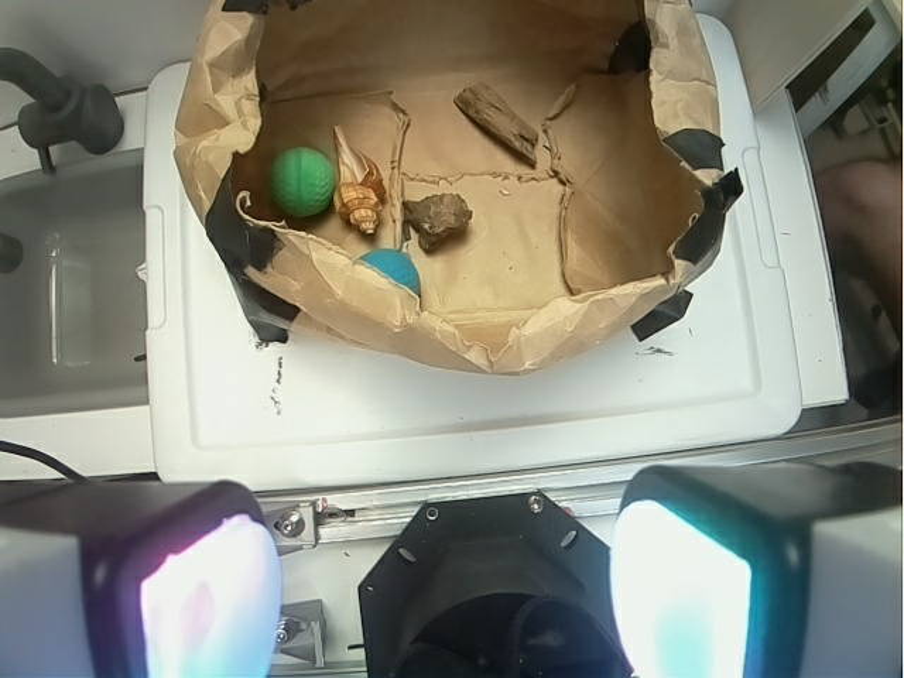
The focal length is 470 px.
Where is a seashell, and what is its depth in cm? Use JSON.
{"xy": [359, 197], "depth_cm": 26.9}
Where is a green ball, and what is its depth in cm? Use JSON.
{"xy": [302, 177], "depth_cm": 26.8}
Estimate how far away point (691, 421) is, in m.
0.284
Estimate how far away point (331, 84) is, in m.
0.309
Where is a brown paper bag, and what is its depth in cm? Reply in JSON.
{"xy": [579, 240], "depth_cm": 29.4}
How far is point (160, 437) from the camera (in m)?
0.297
